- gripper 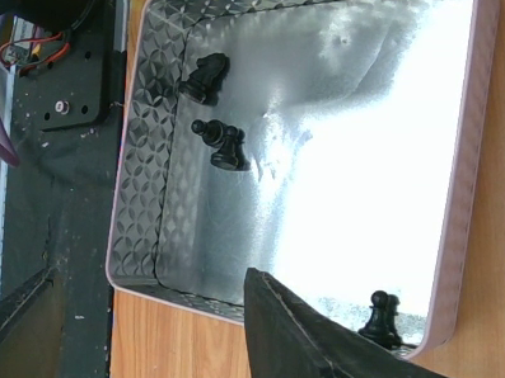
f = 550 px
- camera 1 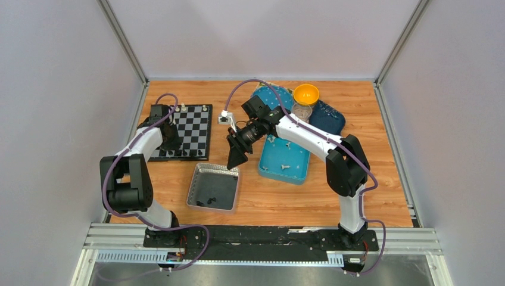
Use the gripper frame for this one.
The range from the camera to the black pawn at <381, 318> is 263mm.
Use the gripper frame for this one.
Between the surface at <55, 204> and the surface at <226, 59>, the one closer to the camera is the surface at <226, 59>.
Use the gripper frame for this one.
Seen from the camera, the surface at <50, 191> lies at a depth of 394mm.
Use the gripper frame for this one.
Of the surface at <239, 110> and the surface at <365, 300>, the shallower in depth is the surface at <365, 300>.
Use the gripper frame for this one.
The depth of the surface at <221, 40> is 338mm.
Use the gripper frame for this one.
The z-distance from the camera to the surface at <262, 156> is 316mm.
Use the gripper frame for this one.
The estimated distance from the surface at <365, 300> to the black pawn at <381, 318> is 18mm.
